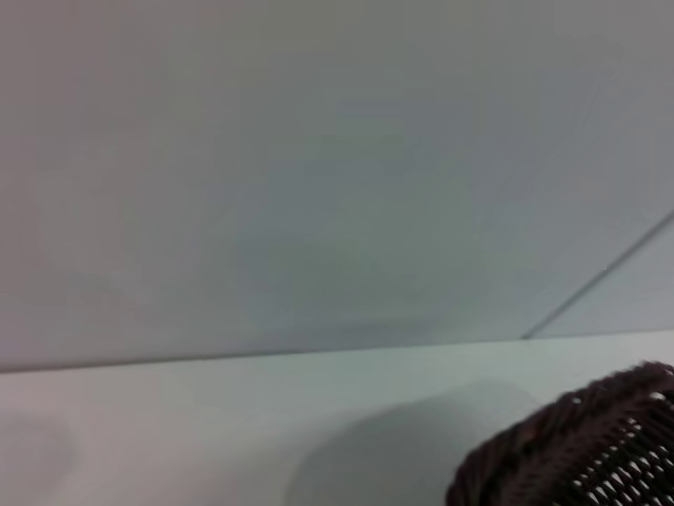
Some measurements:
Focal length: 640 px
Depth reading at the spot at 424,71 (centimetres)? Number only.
19.7

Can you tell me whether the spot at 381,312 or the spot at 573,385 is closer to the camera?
spot at 381,312

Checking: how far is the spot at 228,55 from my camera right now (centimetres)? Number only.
17.3

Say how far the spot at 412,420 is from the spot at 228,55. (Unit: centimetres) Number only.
24.1

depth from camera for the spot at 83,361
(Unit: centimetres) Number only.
28.8

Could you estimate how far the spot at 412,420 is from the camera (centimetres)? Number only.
35.2

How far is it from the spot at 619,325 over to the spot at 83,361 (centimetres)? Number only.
37.5

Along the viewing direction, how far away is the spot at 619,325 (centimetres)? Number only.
47.8

